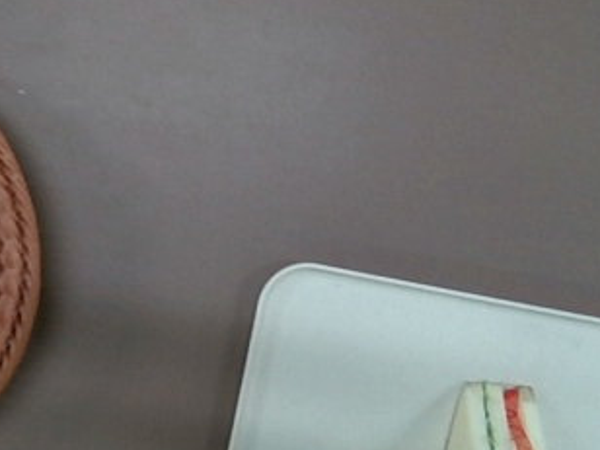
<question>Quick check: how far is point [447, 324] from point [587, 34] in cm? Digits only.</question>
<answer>21.7</answer>
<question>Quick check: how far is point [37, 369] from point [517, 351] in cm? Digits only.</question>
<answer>34.2</answer>
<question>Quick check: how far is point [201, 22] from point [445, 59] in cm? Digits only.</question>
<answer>16.7</answer>
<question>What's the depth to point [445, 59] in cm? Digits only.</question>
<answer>54.0</answer>
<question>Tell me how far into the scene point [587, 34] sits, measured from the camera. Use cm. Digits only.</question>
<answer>55.1</answer>
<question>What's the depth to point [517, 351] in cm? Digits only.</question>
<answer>55.7</answer>
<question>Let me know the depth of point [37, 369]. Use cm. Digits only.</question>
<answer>51.6</answer>
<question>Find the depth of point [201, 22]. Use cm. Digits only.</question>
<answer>51.8</answer>
